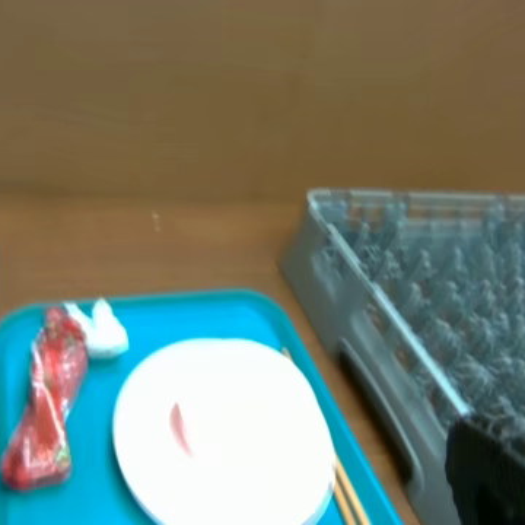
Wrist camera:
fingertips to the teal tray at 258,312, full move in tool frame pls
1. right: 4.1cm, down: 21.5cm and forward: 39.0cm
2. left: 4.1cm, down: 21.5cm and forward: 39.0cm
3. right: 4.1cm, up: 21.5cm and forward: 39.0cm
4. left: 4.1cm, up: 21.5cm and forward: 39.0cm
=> 1
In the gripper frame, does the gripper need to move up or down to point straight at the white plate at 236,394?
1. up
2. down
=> 2
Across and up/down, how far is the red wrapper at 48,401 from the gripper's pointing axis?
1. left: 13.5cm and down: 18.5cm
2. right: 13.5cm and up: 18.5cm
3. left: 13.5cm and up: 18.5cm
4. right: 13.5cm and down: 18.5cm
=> 1
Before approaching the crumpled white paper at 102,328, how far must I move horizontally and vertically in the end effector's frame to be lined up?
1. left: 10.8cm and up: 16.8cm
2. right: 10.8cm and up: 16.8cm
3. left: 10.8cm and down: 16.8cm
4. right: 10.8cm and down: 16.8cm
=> 3
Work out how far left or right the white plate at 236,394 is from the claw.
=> right: 1.3cm
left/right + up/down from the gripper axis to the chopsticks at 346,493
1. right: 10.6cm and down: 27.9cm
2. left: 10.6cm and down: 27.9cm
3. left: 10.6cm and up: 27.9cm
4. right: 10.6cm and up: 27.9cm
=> 1
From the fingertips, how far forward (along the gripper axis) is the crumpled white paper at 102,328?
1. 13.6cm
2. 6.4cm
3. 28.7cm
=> 3
